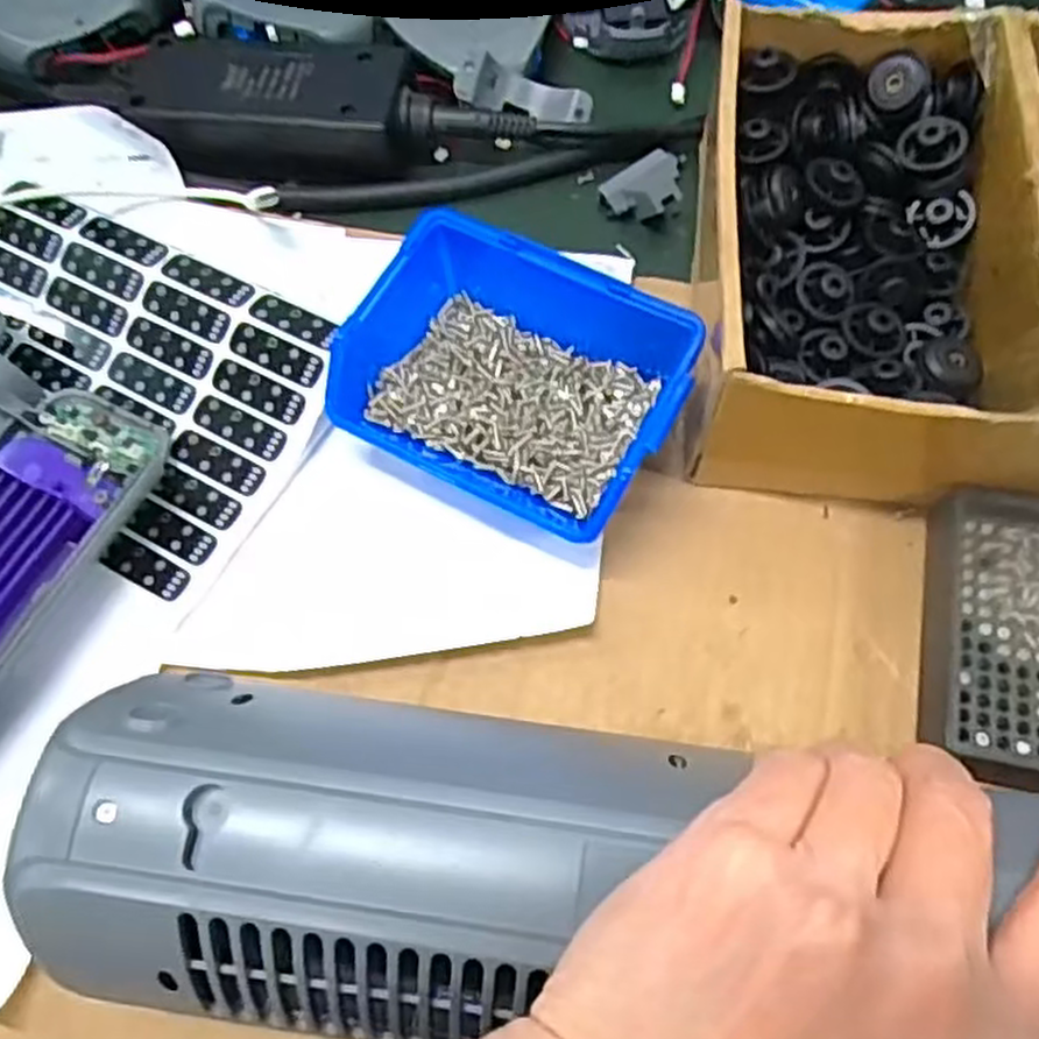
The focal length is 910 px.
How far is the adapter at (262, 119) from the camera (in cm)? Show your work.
Edge pixels: (56, 101), (430, 116)
Actual size ≈ 15.8 cm
Size in pixels = √((430 - 56)² + (116 - 101)²) = 374 px
Depth = focal length · actual size / size in pixels = 910 · 15.8 / 374 = 38.4 cm
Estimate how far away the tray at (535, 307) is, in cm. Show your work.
Edge pixels: (362, 300), (661, 445)
Actual size ≈ 11.5 cm
Size in pixels = √((661 - 362)² + (445 - 300)²) = 332 px
Depth = focal length · actual size / size in pixels = 910 · 11.5 / 332 = 31.5 cm
